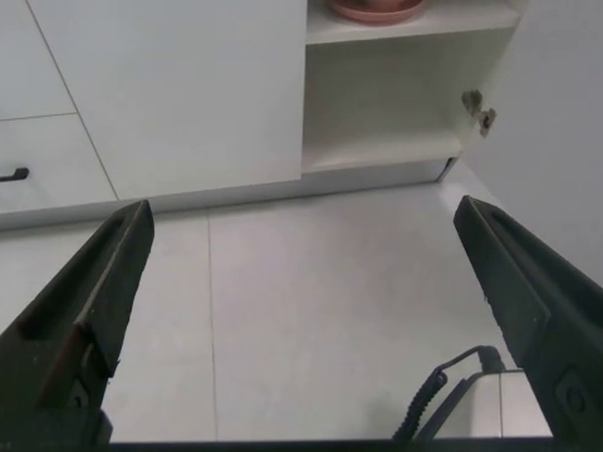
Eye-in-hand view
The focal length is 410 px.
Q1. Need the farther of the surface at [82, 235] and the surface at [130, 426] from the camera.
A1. I think the surface at [82, 235].

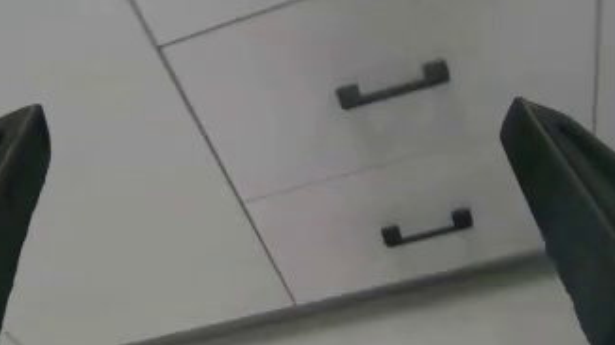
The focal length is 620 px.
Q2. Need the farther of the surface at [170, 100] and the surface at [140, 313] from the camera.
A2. I think the surface at [140, 313].

